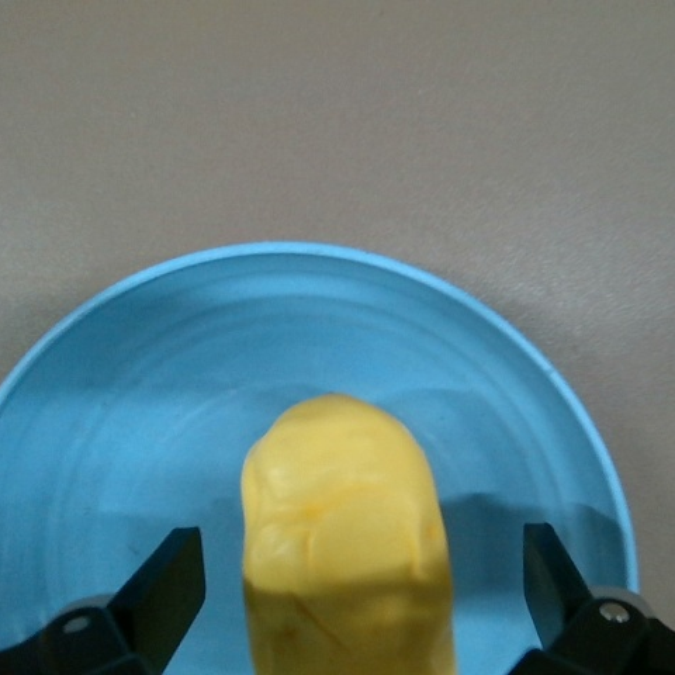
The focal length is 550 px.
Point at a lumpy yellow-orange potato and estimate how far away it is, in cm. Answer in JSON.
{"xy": [348, 584], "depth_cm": 12.3}
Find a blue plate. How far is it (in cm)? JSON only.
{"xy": [113, 439], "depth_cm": 16.7}
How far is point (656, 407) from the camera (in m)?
0.17
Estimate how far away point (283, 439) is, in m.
0.13
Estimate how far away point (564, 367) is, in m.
0.17
